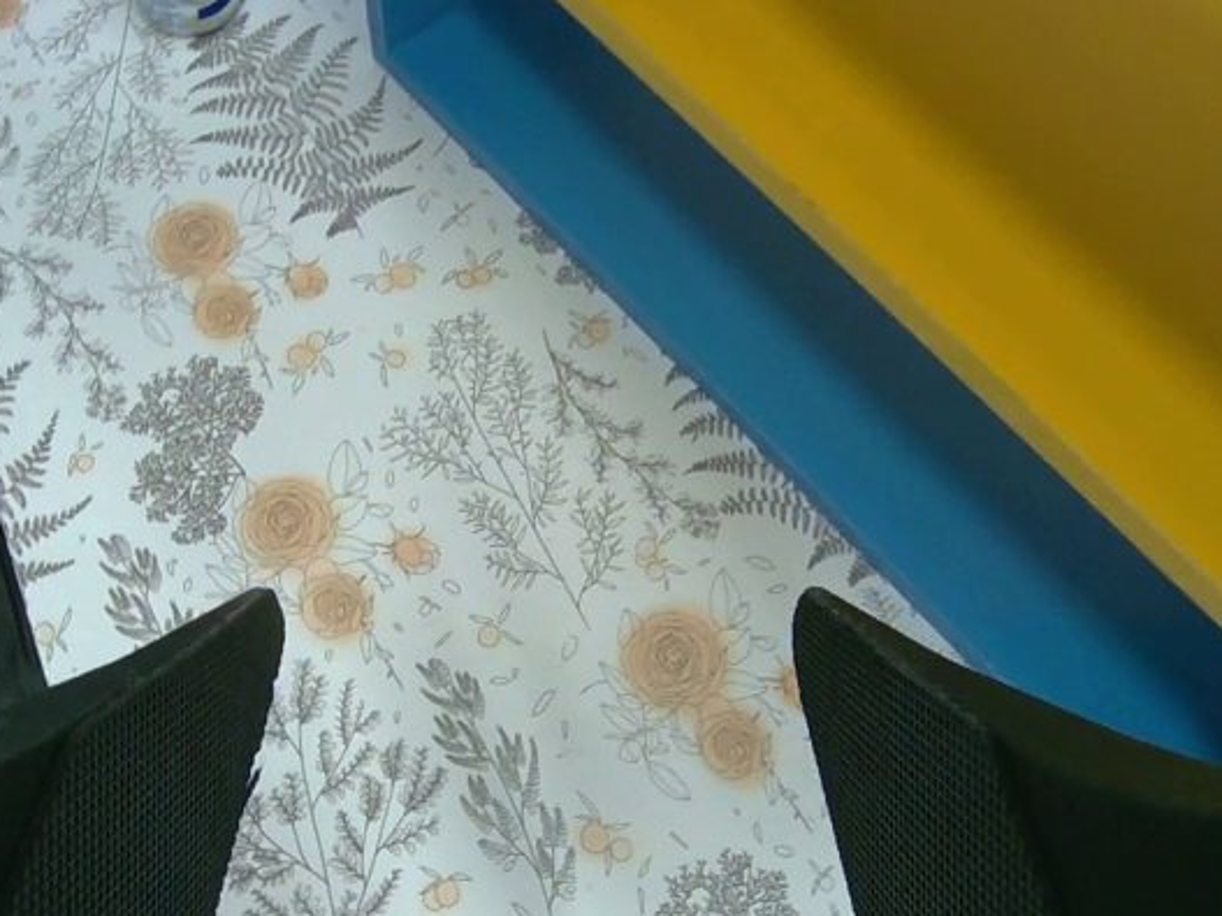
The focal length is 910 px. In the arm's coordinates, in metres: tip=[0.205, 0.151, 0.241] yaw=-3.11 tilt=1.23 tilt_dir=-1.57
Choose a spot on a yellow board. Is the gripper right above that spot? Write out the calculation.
Yellow board: at (1019, 121)
Going straight down, the gripper lands at: (494, 738)
Error right in the image ≈ 0.157 m
Error up in the image ≈ 0.173 m
Image right, in the arm's axes = (cos(yaw), sin(yaw)) = (cos(-3.11), sin(-3.11)) = (-1.000, -0.032)
Image up, in the arm's axes = (-sin(yaw), cos(yaw)) = (0.032, -1.000)
Move = error right × image right + error up × image up = 0.157 × (-1.000, -0.032) + 0.173 × (0.032, -1.000) = (-0.151, -0.178) m
New position = tip + move = (0.205, 0.151) + (-0.151, -0.178) = (0.054, -0.027) m
Length of the move = √((-0.151)² + (-0.178)²) = 0.233 m
Lined up (within 0.02 m)? 0.233 ≥ 0.02, so no
